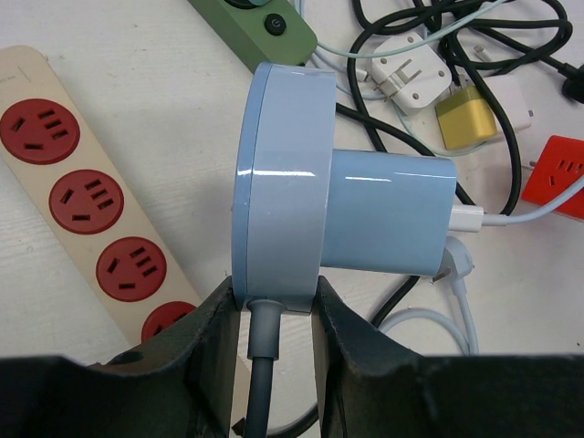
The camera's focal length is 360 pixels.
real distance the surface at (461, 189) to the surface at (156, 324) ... 25.9 centimetres.
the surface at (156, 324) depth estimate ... 20.0 centimetres.
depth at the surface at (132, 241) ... 20.0 centimetres.
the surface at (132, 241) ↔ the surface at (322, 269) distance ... 13.6 centimetres.
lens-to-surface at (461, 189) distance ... 30.5 centimetres.
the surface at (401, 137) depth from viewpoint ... 28.4 centimetres.
